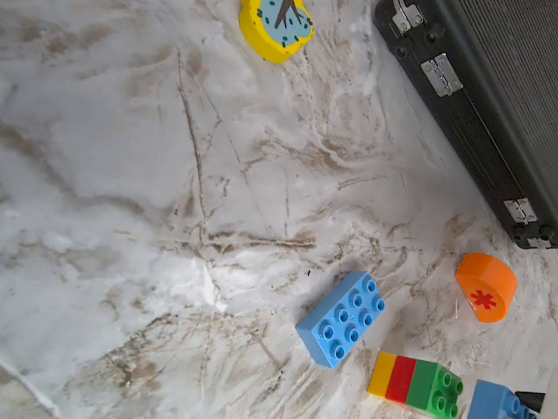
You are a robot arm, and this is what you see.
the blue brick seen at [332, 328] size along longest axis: 0.06 m
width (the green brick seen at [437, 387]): 0.03 m
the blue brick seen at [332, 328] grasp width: 0.04 m
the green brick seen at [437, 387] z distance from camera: 0.27 m
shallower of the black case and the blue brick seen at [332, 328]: The blue brick
